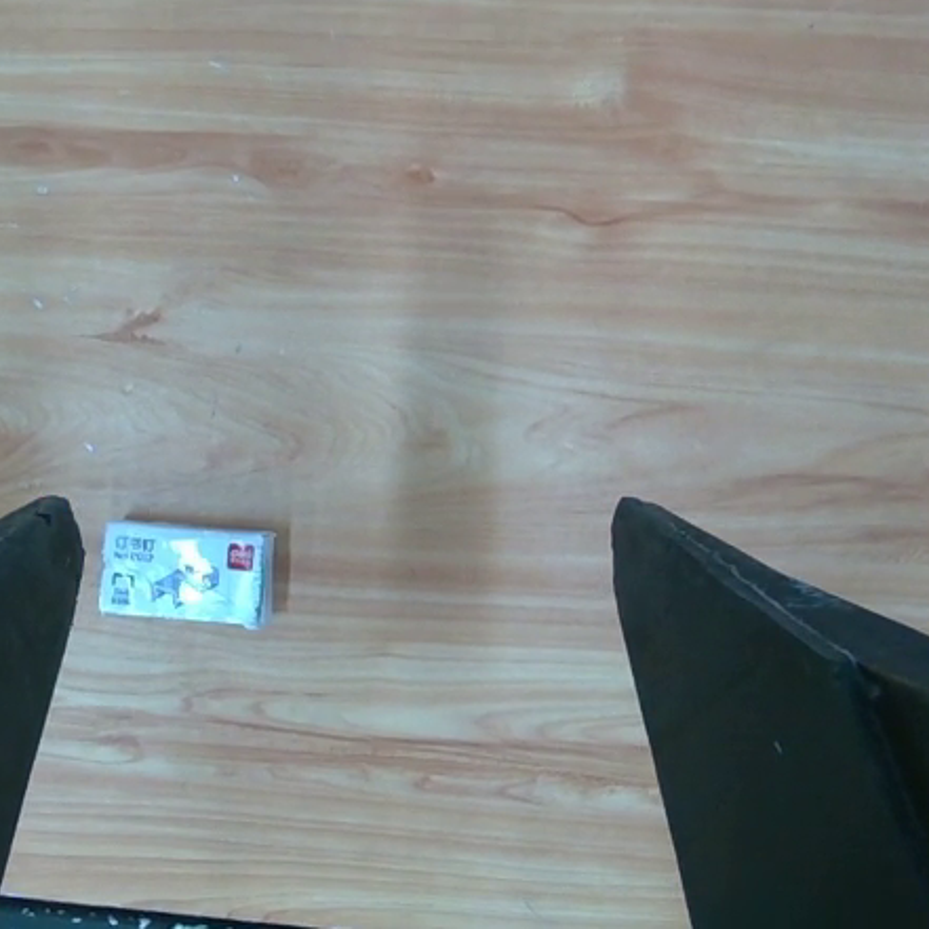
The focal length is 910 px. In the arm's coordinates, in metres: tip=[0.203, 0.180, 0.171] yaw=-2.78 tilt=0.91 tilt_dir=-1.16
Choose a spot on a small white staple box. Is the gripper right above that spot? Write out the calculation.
Small white staple box: pixel (184, 571)
Spot straight below the gripper: (367, 484)
Offset right in the picture ≈ -0.058 m
Offset up in the picture ≈ -0.027 m
Picture right, in the arm's axes = (cos(yaw), sin(yaw)) = (cos(-2.78), sin(-2.78)) = (-0.935, -0.354)
Picture up, in the arm's axes = (-sin(yaw), cos(yaw)) = (0.354, -0.935)
Move = offset right × picture right + offset up × picture up = -0.058 × (-0.935, -0.354) + (-0.027) × (0.354, -0.935) = (0.045, 0.046) m
Target = tip + move = (0.203, 0.180) + (0.045, 0.046) = (0.248, 0.226) m
Distance to move = √(0.045² + 0.046²) = 0.064 m
Lined up (within 0.02 m)? 0.064 ≥ 0.02, so no
